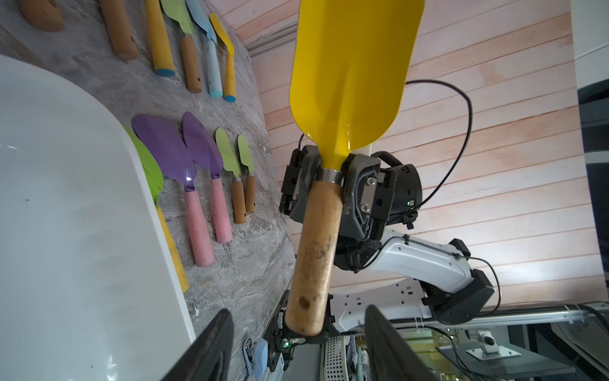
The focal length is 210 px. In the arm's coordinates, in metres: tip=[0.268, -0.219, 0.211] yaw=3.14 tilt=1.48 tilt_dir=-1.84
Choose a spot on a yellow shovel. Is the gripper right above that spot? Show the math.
Yellow shovel: pixel (356, 36)
Spot straight below the gripper: (24, 355)
Error right in the picture ≈ -0.067 m (as if seen from straight overhead; perspective puts the point's pixel right of the landing spot)
Error up in the picture ≈ 0.102 m
Picture right, in the arm's axes = (cos(yaw), sin(yaw)) = (cos(3.14), sin(3.14)) = (-1.000, 0.002)
Picture up, in the arm's axes = (-sin(yaw), cos(yaw)) = (-0.002, -1.000)
Move = error right * picture right + error up * picture up = -0.067 * (-1.000, 0.002) + 0.102 * (-0.002, -1.000) = (0.067, -0.102) m
Goal = tip + move = (0.268, -0.219) + (0.067, -0.102) = (0.335, -0.321) m
Distance to move = sqrt(0.067^2 + (-0.102)^2) = 0.122 m
Lined up (within 0.02 m)? 0.122 >= 0.02, so no
